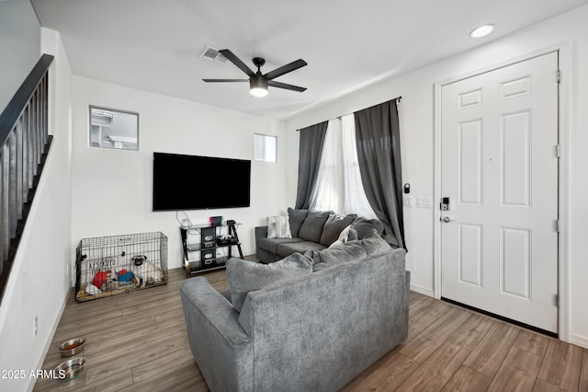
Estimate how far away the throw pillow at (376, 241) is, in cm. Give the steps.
Edges: (372, 230), (390, 250)
Real size ≈ 20.8 cm
Size in pixels = √((390 − 372)² + (250 − 230)²) = 27 px
Focal length ≈ 250 px
Depth = focal length × real size ÷ size in pixels = 250 × 20.8 ÷ 27 = 192.6 cm
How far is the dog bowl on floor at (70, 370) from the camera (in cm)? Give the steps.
Edges: (55, 375), (85, 362)
Real size ≈ 23.0 cm
Size in pixels = √((85 − 55)² + (375 − 362)²) = 33 px
Depth = focal length × real size ÷ size in pixels = 250 × 23.0 ÷ 33 = 174.2 cm
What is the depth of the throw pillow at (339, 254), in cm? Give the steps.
Edges: (313, 261), (363, 246)
Real size ≈ 35.3 cm
Size in pixels = √((363 − 313)² + (261 − 246)²) = 52 px
Depth = focal length × real size ÷ size in pixels = 250 × 35.3 ÷ 52 = 169.7 cm
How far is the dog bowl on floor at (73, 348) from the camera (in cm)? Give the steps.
Edges: (58, 350), (85, 341)
Real size ≈ 22.5 cm
Size in pixels = √((85 − 58)² + (350 − 341)²) = 28 px
Depth = focal length × real size ÷ size in pixels = 250 × 22.5 ÷ 28 = 200.9 cm
